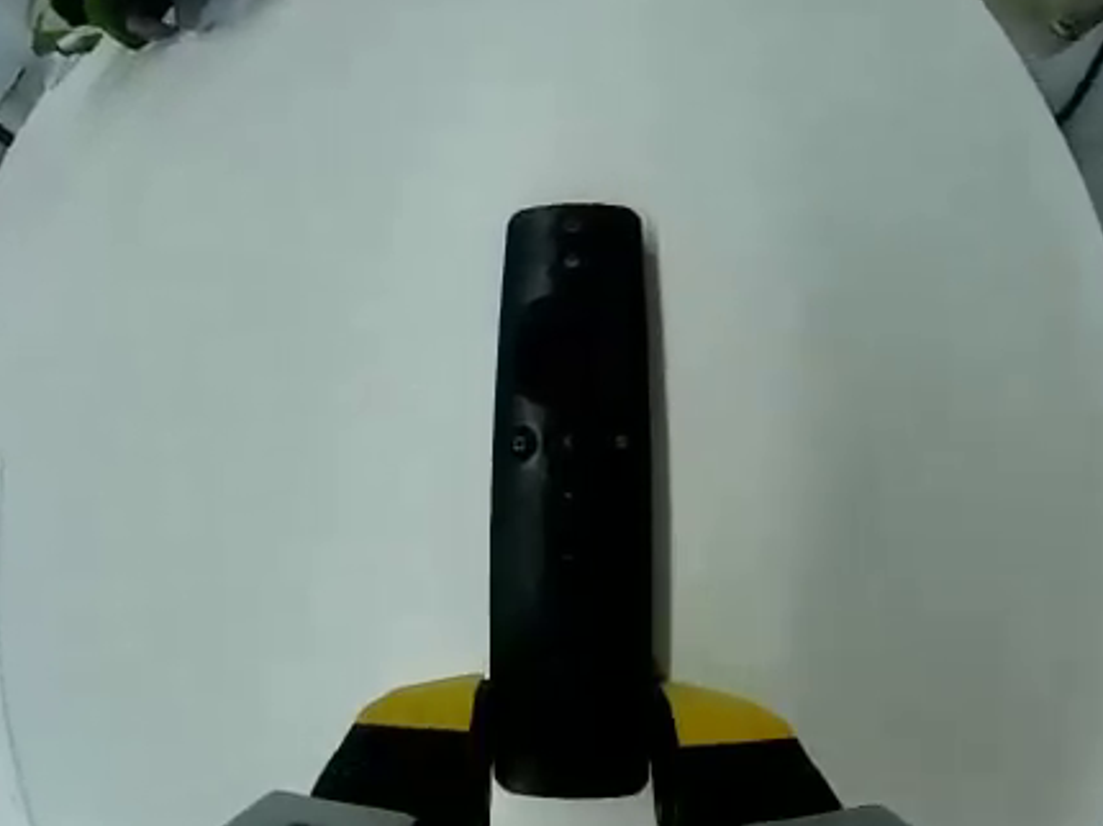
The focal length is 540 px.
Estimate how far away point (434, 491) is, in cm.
14.4
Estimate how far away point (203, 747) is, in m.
0.136
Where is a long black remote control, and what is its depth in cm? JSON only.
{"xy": [570, 522], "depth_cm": 11.6}
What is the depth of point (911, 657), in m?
0.112
